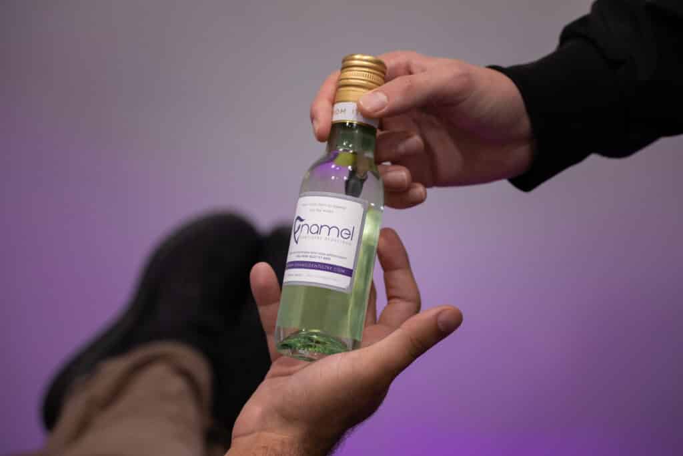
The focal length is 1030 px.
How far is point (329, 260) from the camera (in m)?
0.613
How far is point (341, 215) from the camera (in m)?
0.616
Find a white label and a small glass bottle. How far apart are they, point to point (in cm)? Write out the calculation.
White label: pixel (325, 240), depth: about 61.5 cm
Small glass bottle: pixel (335, 228), depth: about 61.5 cm
Difference across the image: about 0.9 cm
Depth difference = 61.5 - 61.5 = 0.0 cm
Straight-line distance = sqrt(difference across the image^2 + depth difference^2) = sqrt(0.9^2 + 0.0^2) = 0.9 cm
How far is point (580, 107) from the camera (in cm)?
76.7
